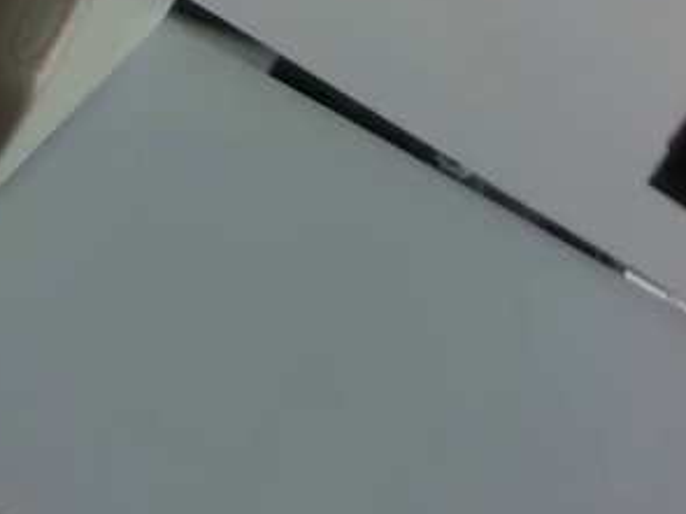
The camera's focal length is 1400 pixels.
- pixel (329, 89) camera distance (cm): 89.8
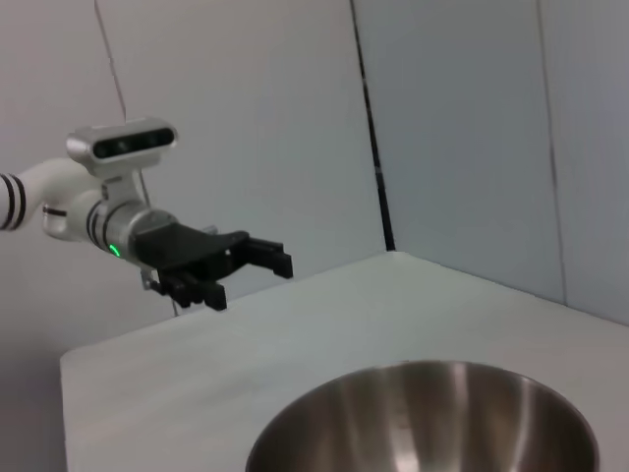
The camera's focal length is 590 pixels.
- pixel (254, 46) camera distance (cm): 94.7
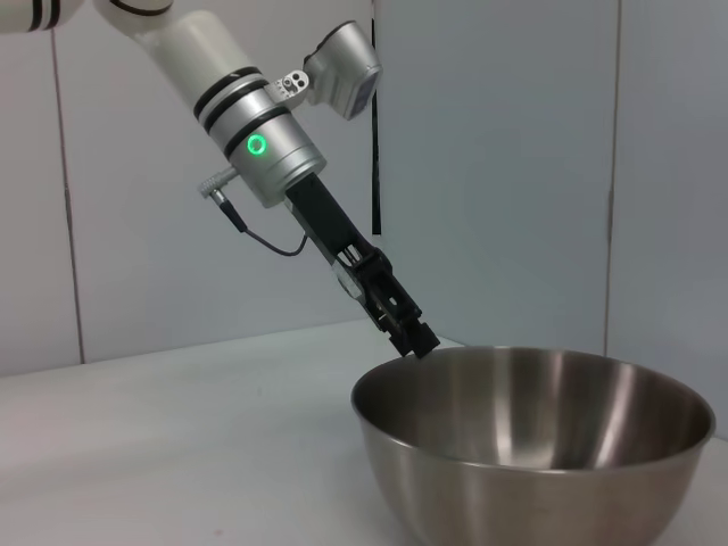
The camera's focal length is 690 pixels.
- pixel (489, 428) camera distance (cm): 52.0
